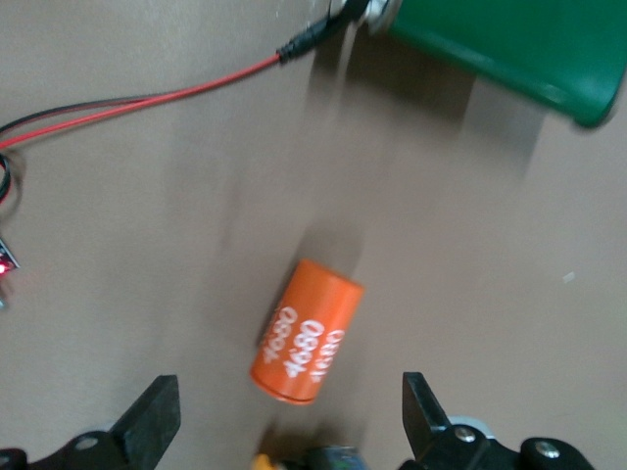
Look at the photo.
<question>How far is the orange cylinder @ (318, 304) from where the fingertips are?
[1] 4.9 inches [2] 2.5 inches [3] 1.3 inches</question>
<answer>[2] 2.5 inches</answer>
